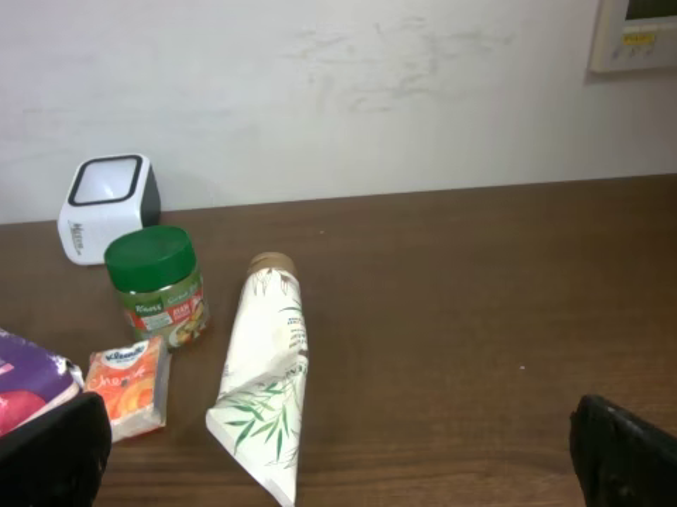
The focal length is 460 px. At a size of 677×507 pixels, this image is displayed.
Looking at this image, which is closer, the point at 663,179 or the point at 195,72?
the point at 195,72

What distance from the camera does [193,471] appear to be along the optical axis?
0.278 m

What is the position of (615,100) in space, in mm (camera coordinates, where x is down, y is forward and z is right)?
(-196, 583, 355)

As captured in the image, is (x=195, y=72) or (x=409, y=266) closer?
(x=409, y=266)

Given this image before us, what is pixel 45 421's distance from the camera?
0.254ft

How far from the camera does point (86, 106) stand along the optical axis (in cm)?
56.3

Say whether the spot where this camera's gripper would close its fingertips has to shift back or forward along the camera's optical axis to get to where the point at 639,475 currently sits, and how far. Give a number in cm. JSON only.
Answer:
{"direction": "back", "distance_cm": 2.1}

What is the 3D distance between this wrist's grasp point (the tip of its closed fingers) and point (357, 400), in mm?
233

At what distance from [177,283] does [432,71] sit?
40.0 centimetres

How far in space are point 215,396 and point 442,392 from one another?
162 millimetres

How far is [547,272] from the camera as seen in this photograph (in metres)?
0.441

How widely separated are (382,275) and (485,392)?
0.167m

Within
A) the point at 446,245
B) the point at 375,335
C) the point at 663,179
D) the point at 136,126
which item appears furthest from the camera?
the point at 663,179

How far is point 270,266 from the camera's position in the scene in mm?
384

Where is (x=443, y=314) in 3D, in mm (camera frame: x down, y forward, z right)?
(53, 394, 90)

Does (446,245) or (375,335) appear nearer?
(375,335)

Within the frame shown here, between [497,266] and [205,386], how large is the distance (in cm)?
29.4

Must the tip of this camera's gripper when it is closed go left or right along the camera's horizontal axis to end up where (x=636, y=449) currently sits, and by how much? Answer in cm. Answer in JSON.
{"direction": "right", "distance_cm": 5.0}

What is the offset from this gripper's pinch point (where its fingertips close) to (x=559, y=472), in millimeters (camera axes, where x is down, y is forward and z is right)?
(91, 167, 128)

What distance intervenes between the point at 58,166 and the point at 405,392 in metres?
0.546

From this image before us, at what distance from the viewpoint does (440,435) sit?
288mm

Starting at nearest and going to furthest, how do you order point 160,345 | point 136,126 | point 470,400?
point 470,400 → point 160,345 → point 136,126

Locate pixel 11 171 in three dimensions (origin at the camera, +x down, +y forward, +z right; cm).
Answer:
(-11.0, 60.2, -43.6)

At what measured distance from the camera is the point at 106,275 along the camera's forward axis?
49.1cm

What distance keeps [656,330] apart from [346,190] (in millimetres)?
392

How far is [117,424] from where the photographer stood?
0.288 meters

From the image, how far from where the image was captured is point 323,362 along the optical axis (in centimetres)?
35.3
